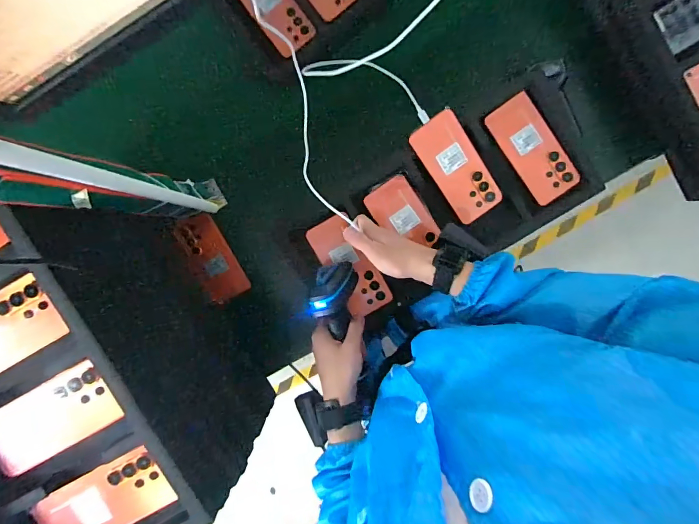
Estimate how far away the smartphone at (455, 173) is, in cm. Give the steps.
Edge pixels: (426, 122), (486, 212)
Physical size parallel to the image plane ≈ 17.1 cm
Size in pixels = sqrt((486 - 426)^2 + (212 - 122)^2) = 108 px
Focal length ≈ 380 px
Depth = focal length * physical size / size in pixels = 380 * 17.1 / 108 = 60.2 cm
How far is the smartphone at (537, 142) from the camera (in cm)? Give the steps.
Edge pixels: (502, 103), (563, 194)
Physical size parallel to the image plane ≈ 17.4 cm
Size in pixels = sqrt((563 - 502)^2 + (194 - 103)^2) = 110 px
Depth = focal length * physical size / size in pixels = 380 * 17.4 / 110 = 60.1 cm
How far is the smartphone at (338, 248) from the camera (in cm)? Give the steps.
Edge pixels: (322, 222), (376, 310)
Physical size parallel to the image plane ≈ 17.2 cm
Size in pixels = sqrt((376 - 322)^2 + (310 - 222)^2) = 103 px
Depth = focal length * physical size / size in pixels = 380 * 17.2 / 103 = 63.5 cm
